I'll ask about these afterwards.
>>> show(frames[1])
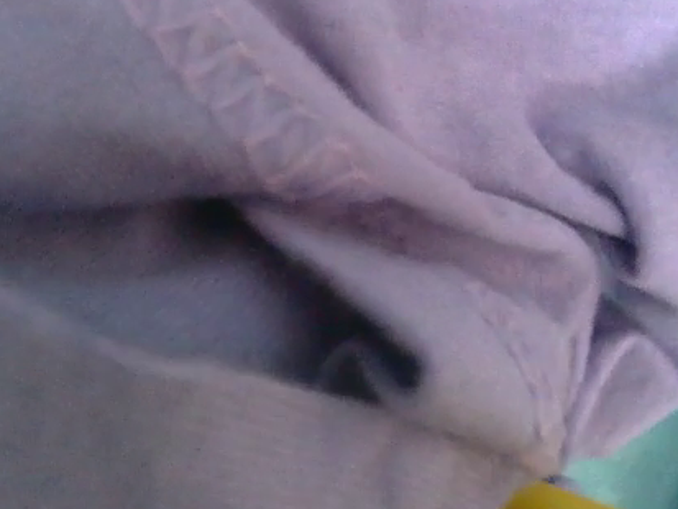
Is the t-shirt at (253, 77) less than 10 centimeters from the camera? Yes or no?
yes
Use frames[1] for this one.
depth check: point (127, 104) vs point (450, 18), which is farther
Point (450, 18).
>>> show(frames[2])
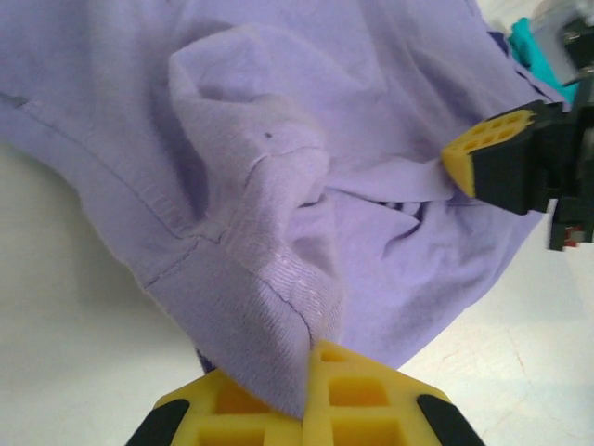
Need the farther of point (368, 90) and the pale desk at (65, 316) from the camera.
Point (368, 90).
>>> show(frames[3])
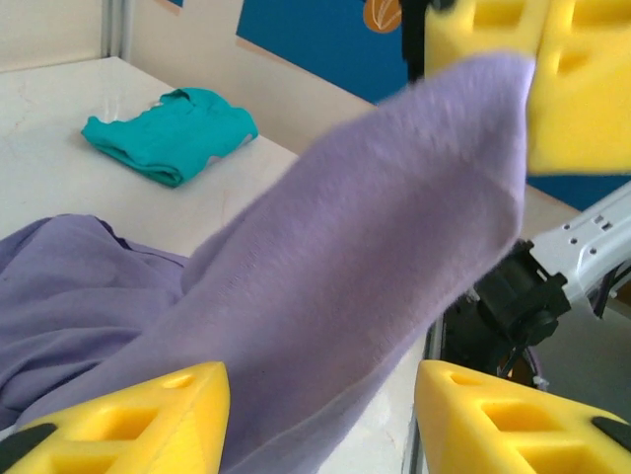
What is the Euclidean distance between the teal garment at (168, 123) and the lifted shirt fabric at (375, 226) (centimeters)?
Looks like 54.1 centimeters.
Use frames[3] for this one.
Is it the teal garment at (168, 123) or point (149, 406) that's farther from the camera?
The teal garment at (168, 123) is further.
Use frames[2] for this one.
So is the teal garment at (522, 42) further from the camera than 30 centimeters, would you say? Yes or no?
yes
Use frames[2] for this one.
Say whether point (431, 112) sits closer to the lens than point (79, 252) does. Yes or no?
no
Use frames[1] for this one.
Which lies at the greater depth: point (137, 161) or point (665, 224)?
Point (665, 224) is more distant.
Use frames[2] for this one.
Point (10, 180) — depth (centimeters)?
Somewhere near 15.3 centimeters.
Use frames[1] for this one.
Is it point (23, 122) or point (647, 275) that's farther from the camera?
Probably point (647, 275).
